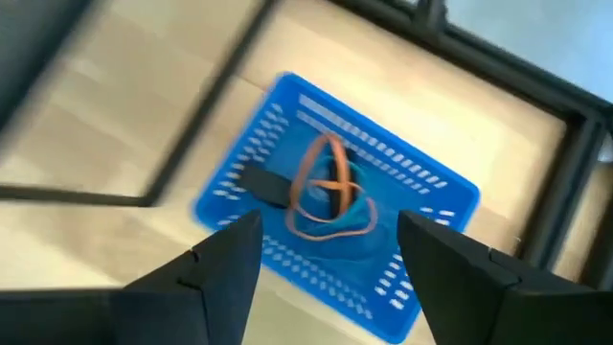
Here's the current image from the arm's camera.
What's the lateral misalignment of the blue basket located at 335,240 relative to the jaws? right by 0.5 inches
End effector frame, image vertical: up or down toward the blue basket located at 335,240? down
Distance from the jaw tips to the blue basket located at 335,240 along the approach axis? 4.4 inches
